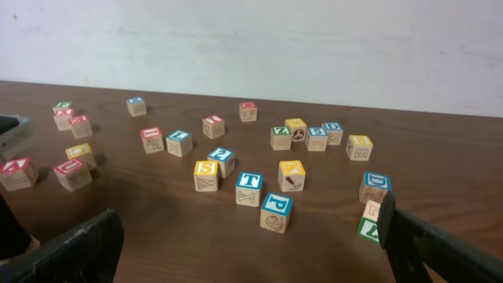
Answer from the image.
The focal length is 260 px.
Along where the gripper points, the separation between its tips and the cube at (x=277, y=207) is 0.155 m.
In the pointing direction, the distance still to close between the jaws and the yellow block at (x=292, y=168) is 0.229 m.
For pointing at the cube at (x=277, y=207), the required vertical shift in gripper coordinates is down.
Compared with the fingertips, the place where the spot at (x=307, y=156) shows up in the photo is higher.
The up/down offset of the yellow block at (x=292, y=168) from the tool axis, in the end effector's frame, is 0.108 m down.
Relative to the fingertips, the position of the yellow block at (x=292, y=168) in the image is higher.
